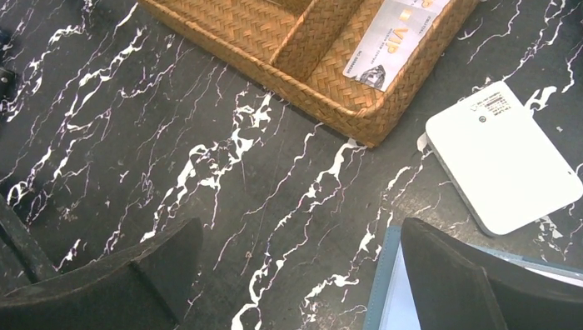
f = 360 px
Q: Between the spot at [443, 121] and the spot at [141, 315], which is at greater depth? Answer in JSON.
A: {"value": "spot at [443, 121]"}
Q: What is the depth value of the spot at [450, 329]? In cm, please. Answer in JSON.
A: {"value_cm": 9.6}
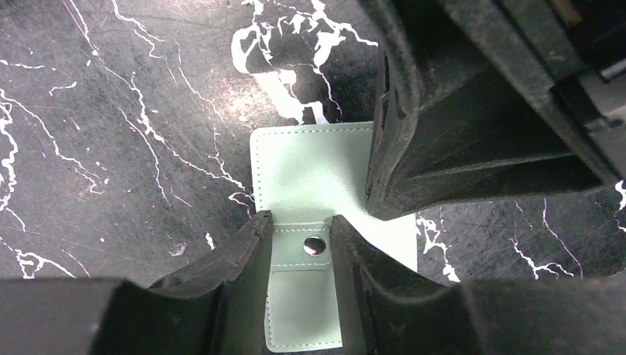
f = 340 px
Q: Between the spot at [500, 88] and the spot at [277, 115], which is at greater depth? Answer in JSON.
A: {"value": "spot at [277, 115]"}
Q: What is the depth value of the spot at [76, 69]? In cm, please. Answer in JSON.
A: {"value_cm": 15.1}
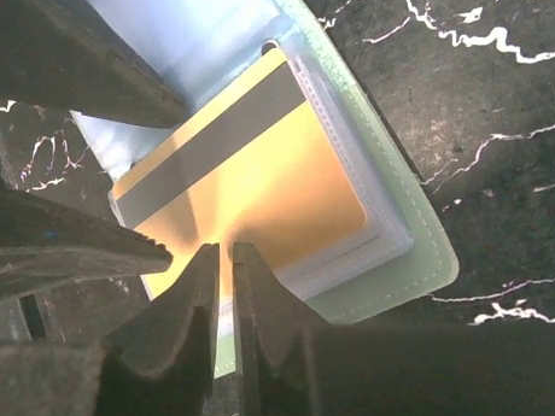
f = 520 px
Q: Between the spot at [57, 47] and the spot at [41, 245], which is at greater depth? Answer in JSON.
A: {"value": "spot at [57, 47]"}
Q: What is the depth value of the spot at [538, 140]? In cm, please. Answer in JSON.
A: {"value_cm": 12.6}
